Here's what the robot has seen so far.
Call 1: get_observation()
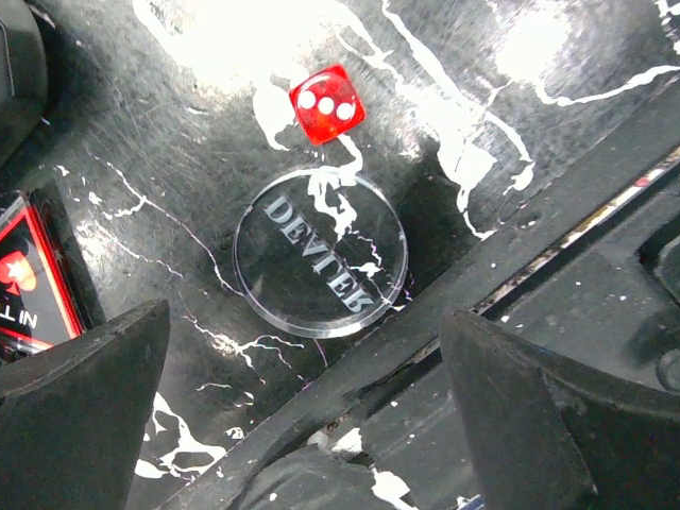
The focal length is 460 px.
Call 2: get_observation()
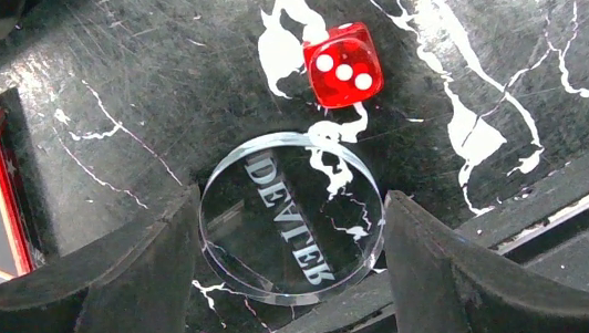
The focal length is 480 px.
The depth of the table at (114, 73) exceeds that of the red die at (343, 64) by 2.1 centimetres.
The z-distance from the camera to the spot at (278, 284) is 16.5 centimetres.
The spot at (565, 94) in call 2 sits 13.5 centimetres from the camera.
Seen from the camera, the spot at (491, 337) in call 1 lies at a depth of 11.3 centimetres.
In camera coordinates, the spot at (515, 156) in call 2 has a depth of 14.4 centimetres.
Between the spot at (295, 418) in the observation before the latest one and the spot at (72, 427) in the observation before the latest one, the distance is 11.1 centimetres.
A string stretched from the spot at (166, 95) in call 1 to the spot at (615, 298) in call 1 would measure 16.8 centimetres.
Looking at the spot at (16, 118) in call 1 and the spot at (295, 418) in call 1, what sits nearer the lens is the spot at (16, 118) in call 1.
